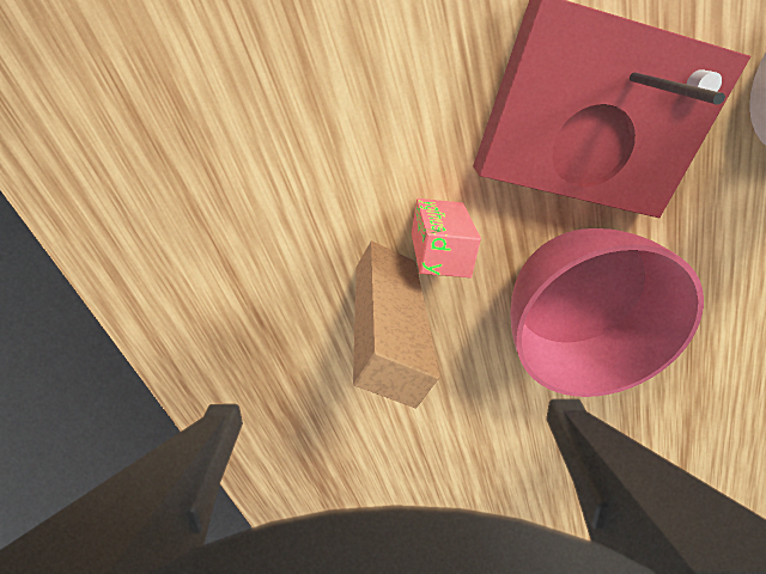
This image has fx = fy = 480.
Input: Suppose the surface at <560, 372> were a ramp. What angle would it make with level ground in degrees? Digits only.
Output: 81
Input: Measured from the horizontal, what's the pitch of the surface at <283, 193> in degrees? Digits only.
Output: 0
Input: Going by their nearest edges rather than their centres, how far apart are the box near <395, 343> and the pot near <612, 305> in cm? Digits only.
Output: 5.6
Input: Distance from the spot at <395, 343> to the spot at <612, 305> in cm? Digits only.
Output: 17.9
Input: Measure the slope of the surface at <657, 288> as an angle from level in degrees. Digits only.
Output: 72
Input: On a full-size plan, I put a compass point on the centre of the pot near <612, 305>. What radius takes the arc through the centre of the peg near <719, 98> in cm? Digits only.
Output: 12.9
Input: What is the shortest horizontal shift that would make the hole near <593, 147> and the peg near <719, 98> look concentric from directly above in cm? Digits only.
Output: 3.6
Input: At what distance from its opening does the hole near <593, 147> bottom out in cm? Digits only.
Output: 0.6
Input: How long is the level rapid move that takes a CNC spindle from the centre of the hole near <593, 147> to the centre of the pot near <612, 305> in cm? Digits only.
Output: 9.6
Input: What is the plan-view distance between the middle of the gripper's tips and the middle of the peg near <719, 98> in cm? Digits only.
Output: 13.7
